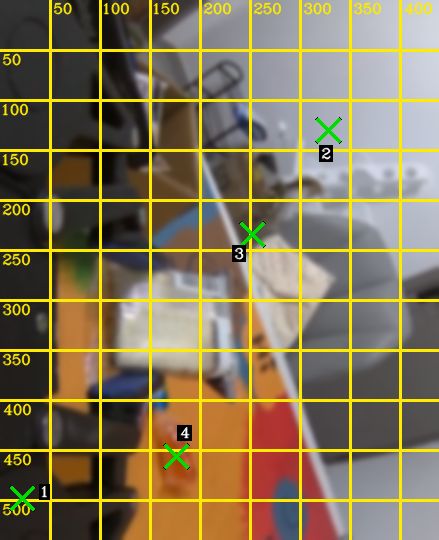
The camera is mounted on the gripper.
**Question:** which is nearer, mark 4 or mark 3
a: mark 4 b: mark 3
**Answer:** a

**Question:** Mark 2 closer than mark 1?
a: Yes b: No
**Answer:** b

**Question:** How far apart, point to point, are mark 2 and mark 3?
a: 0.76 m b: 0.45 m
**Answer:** a

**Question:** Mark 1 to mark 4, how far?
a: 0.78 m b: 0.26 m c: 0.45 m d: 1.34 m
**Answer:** b

